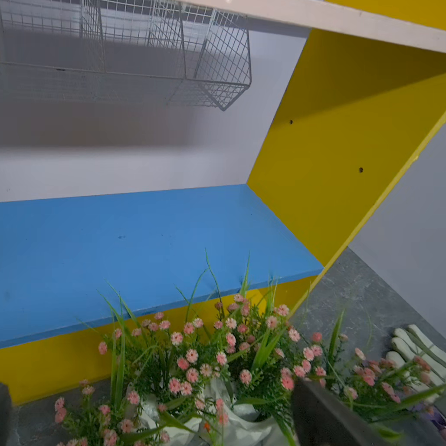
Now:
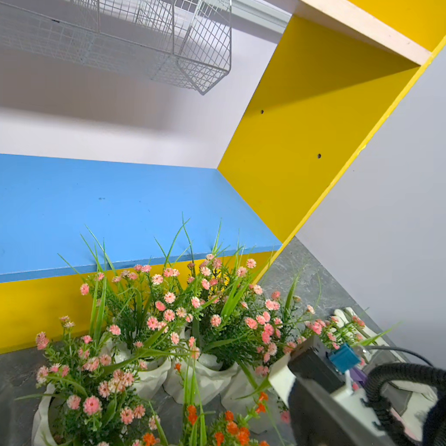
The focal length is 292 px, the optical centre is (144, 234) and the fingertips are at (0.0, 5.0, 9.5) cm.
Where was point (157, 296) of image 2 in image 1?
[179, 352]
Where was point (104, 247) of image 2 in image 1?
[122, 297]
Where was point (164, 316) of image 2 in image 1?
[187, 376]
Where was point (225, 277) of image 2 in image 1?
[255, 323]
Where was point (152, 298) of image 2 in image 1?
[174, 354]
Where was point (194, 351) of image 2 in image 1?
[222, 415]
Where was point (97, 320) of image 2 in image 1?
[118, 379]
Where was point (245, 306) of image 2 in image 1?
[281, 353]
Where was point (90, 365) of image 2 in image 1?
[107, 441]
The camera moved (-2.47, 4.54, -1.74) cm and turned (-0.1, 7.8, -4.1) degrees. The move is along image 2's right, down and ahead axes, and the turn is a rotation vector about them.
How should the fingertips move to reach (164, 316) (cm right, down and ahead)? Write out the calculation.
Same point in image 1: (187, 376)
Lens distortion: small
Without the rotation = (187, 376) rotated by (0.1, -7.8, 4.1) degrees = (137, 375)
Parallax in y = 375 - 316 = 59 px
Pixels from centre = 375 - 234 = 141 px
Depth = (focal length × move down - pixels from centre × move ahead) / parallax = (292 × 4.54 - 141 × (-1.74)) / 59 = (1325.68 - (-245.34)) / 59 = 1571.02 / 59 = 26.6 cm
Right of the camera ≈ 1.8 cm
Down from the camera ≈ 6.9 cm
From the fingertips = (right, down, depth) - fingertips = (1.8, 6.9, 26.6) - (0.0, 5.0, 9.5) = (1.8, 1.9, 17.1) cm
If I closed now, would that point be between the fingertips? no
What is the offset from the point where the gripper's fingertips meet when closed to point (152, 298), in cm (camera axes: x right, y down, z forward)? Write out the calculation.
Same point in image 1: (174, 354)
Lens distortion: small
Without the rotation = (174, 354) rotated by (0.1, -7.8, 4.1) degrees = (126, 353)
Parallax in y = 353 - 298 = 55 px
Pixels from centre = 353 - 234 = 119 px
Depth = (focal length × move down - pixels from centre × move ahead) / parallax = (292 × 4.54 - 119 × (-1.74)) / 55 = (1325.68 - (-207.06)) / 55 = 1532.74 / 55 = 27.9 cm
Right of the camera ≈ 0.8 cm
Down from the camera ≈ 5.7 cm
From the fingertips = (right, down, depth) - fingertips = (0.8, 5.7, 27.9) - (0.0, 5.0, 9.5) = (0.8, 0.7, 18.4) cm
If I closed now, would that point be between the fingertips? no
